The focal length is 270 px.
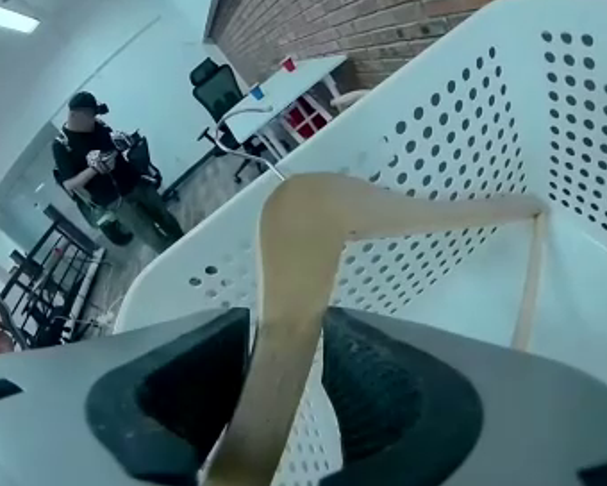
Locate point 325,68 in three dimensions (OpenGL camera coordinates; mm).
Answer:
(108, 746, -1007)

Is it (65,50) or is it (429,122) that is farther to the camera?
(65,50)

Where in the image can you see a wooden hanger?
(297, 258)

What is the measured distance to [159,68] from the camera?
9.216 ft

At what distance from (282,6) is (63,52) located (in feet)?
11.535

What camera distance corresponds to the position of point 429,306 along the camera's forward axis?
0.883 ft

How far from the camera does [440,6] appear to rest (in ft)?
1.572

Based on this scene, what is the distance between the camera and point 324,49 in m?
1.092

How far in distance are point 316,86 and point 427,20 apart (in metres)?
0.610

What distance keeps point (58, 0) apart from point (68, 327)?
4.183 meters

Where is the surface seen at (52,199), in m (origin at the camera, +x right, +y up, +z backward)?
(-4.035, 0.476, -3.333)

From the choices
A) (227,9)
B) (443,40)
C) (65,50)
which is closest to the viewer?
(443,40)

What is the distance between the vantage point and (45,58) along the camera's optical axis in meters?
2.102

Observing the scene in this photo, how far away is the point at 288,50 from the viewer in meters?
1.406

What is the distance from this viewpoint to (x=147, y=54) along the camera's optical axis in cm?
264.2

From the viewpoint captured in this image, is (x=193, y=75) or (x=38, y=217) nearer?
(x=193, y=75)

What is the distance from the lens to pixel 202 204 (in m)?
2.930

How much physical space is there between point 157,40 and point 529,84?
4.049 metres
